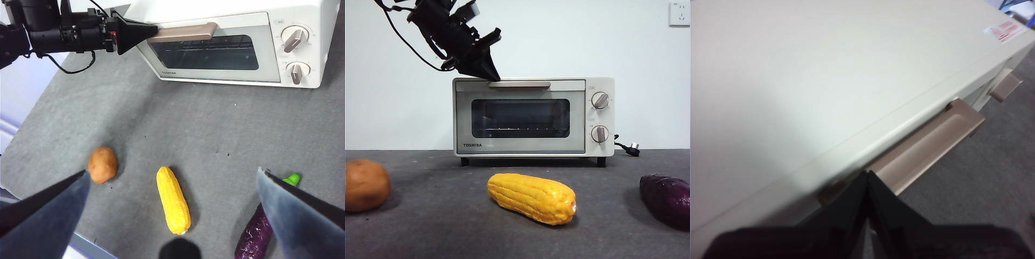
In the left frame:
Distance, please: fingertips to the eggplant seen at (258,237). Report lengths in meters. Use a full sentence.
From the fingertips, the distance to the eggplant seen at (258,237) comes to 0.285 meters.
